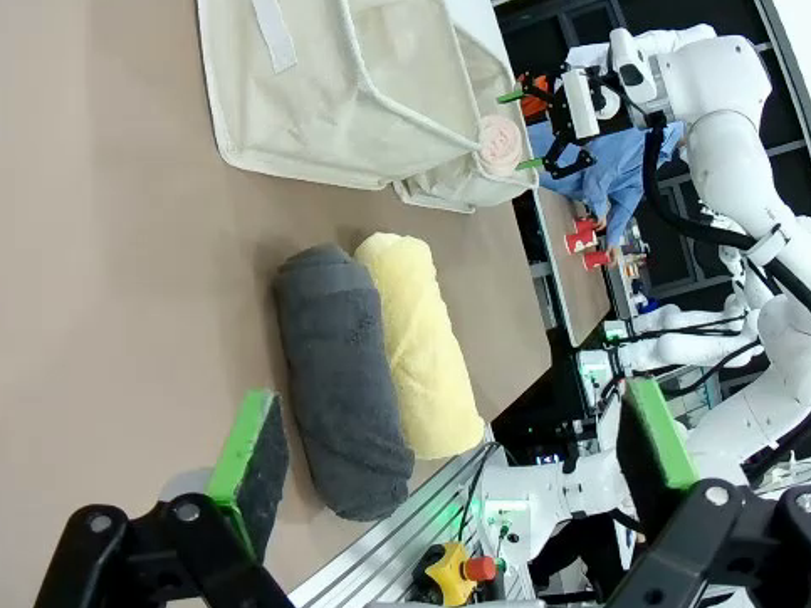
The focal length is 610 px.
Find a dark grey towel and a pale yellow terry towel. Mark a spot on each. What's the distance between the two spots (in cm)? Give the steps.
Dark grey towel: pixel (341, 397), depth ≈ 42.5 cm
Pale yellow terry towel: pixel (442, 424), depth ≈ 54.9 cm
Offset in the image plane ≈ 9.4 cm
Depth offset = 54.9 - 42.5 = 12.4 cm
Distance = sqrt(offset in the image plane^2 + depth offset^2) = sqrt(9.4^2 + 12.4^2) = 15.6 cm
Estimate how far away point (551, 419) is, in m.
1.904
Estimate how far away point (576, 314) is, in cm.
217.6
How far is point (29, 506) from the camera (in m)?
0.227
